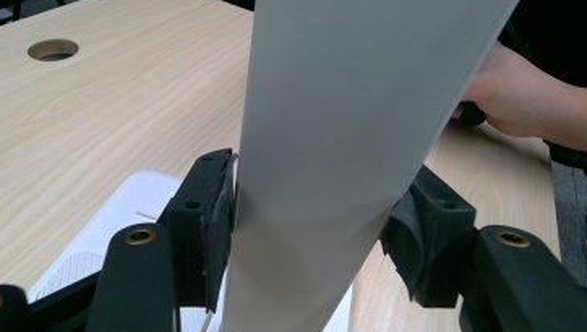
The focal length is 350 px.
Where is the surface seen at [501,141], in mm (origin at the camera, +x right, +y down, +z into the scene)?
(219, -26, 380)

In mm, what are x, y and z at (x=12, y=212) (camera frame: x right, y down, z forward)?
(-191, 32, 228)

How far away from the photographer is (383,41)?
6.2cm

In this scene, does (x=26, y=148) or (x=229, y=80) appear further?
(x=229, y=80)

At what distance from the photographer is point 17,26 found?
1.278 feet

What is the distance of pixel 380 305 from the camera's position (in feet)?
0.752

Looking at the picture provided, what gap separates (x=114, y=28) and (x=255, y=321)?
41.7 cm

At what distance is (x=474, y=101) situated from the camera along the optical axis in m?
0.337

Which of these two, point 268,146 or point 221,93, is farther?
point 221,93

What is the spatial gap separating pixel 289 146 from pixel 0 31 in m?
0.470

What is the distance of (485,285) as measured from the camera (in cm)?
6.7

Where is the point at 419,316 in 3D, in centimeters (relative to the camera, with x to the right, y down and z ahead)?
(8.0, 9.6, 22.8)

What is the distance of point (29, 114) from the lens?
295 millimetres

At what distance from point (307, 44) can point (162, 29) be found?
0.432 meters

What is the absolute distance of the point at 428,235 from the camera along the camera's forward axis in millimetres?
79

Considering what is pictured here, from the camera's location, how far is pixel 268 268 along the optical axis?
0.357 ft

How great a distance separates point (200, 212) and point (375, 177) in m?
0.039

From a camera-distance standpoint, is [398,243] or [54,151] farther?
[54,151]

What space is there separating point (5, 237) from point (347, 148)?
0.246 metres

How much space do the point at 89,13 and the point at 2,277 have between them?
0.367 meters

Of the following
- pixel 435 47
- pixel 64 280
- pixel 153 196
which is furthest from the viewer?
pixel 153 196

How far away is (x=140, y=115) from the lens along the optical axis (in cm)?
31.6

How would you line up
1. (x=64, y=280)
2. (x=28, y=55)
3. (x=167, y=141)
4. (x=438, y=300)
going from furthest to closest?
1. (x=28, y=55)
2. (x=167, y=141)
3. (x=64, y=280)
4. (x=438, y=300)
